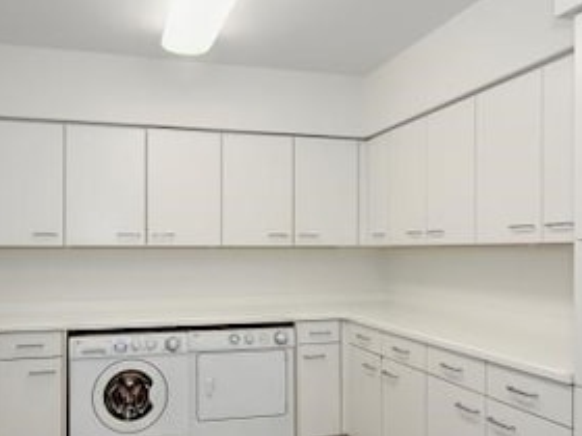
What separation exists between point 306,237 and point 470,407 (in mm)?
1723

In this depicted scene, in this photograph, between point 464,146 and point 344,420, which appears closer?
point 464,146

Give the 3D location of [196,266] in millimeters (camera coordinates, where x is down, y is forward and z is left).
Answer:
(362, 3824, 689)

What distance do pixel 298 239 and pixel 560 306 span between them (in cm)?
169

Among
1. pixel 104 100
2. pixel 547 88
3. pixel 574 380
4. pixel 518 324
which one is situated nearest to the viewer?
pixel 574 380

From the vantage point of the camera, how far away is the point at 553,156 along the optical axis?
91.5 inches

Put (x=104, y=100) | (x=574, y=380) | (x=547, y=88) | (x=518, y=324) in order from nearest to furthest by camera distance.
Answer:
(x=574, y=380) → (x=547, y=88) → (x=518, y=324) → (x=104, y=100)

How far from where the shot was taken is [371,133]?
12.8ft

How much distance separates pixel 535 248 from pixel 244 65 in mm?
2142

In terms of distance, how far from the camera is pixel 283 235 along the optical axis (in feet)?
12.2

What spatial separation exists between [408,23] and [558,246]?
1423mm

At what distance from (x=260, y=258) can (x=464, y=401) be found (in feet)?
6.38

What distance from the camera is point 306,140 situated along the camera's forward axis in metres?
3.84

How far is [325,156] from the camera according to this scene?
388cm

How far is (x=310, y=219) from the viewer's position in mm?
3796

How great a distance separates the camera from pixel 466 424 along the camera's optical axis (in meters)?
2.36

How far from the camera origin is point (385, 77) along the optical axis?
369cm

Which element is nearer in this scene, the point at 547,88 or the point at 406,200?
the point at 547,88

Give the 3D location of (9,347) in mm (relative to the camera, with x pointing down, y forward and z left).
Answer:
(727, 2863, 1570)

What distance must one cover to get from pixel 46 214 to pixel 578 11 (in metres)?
2.88

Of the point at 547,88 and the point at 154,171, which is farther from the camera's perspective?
the point at 154,171

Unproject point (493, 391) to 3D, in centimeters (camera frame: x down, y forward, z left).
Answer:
(72, 221, -83)

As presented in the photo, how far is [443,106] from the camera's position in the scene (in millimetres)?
3104
